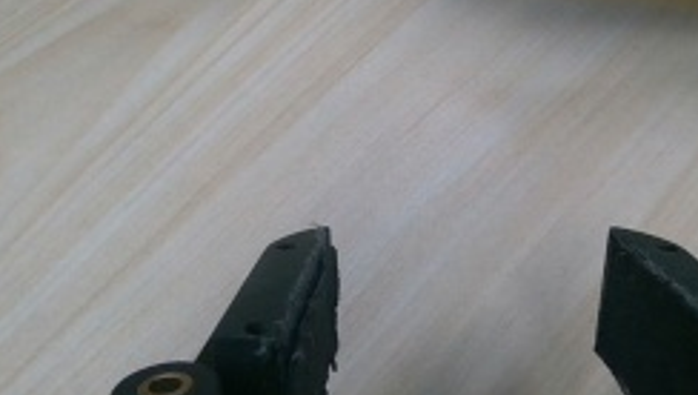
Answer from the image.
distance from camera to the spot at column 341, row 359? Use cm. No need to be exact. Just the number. 13
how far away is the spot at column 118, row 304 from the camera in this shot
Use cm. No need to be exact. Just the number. 15
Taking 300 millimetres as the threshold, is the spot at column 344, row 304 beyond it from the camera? No
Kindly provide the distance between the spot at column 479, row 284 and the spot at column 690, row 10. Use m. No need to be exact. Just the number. 0.10
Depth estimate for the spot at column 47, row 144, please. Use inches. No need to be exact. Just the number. 7
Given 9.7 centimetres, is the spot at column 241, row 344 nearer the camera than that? Yes
